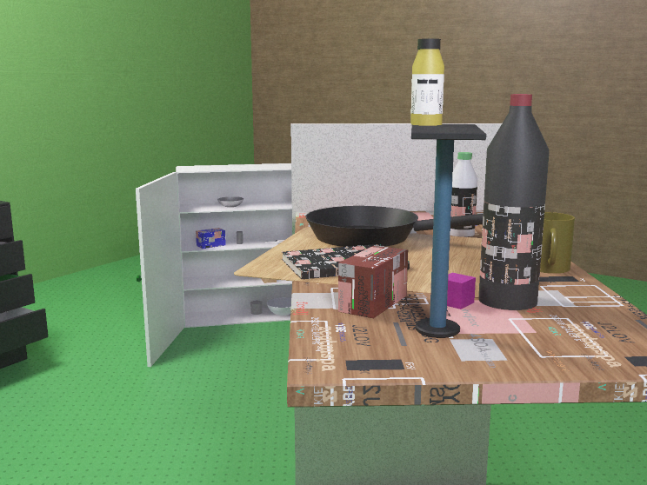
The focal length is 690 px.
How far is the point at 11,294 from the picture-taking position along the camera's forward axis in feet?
8.596

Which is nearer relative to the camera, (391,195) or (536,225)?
(536,225)

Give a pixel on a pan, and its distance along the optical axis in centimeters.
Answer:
[373,220], 156.4 centimeters

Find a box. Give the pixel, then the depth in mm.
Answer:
(372,281), 975 mm

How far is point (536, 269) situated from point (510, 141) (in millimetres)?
193

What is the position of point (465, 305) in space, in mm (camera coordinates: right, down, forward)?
(214, 95, 1036)

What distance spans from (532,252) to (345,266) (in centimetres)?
27.3

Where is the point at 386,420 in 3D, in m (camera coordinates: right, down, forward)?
(0.174, 0.490, 1.898)

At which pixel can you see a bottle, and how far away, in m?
(514, 210), 0.983 m

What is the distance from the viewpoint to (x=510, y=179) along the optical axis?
97.5 cm

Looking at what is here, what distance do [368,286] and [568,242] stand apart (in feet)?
1.413

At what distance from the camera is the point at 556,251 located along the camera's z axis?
1.165 m

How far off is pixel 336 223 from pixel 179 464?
99.8 centimetres

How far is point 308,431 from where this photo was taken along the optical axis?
1899 mm

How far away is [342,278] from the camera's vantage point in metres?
1.000

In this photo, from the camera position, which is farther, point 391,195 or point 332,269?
point 391,195

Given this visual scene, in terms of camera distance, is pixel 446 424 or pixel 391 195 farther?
pixel 446 424

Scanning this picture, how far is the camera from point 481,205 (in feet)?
5.777

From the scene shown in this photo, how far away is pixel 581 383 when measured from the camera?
0.788 metres

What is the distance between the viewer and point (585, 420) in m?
2.338
